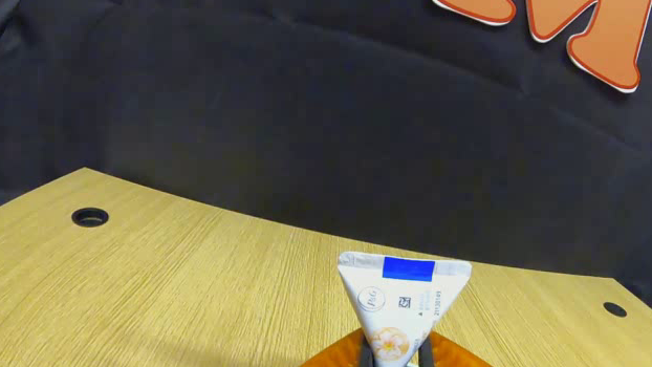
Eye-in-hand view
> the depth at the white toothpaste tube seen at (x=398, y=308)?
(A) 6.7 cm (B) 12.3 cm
B
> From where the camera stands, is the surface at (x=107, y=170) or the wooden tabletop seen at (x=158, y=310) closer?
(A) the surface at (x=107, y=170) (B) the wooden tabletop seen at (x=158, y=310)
B
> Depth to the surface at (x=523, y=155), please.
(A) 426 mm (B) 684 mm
A
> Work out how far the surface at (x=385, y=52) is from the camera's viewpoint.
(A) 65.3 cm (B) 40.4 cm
B
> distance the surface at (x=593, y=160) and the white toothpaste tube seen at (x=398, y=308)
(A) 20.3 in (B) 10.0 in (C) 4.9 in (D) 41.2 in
A
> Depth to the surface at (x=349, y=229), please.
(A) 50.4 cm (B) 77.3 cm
A
